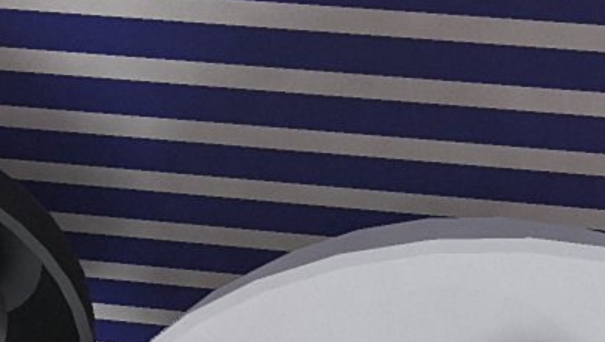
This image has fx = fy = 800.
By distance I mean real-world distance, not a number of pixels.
1. Estimate the distance that separates the spot at pixel [246, 267] and the spot at pixel [47, 158]. A rough figure will do. Write numbers in words.
Six centimetres
2. Estimate the distance that separates the spot at pixel [230, 9] and the spot at pixel [596, 116]. A rough figure will do. Write numbers in words.
Nine centimetres
3. Estimate the distance that separates the spot at pixel [482, 326] and the spot at pixel [251, 341]. A rough figure will do. Write numbers in words.
Six centimetres
4. Depth estimate for the spot at pixel [251, 341], please. A rough figure will do. Write numbers in words.
Twenty-one centimetres
5. Tell me by how much the spot at pixel [482, 326] is farther from the camera than the spot at pixel [596, 116]. A rough figure will do. Write numbers in words.
Three centimetres
6. what is distance of the spot at pixel [47, 158] to the camera
A rough figure will do. Write numbers in words.
Twenty centimetres
7. Distance from camera: which is greater, the spot at pixel [246, 267] or the spot at pixel [230, 9]?
The spot at pixel [246, 267]
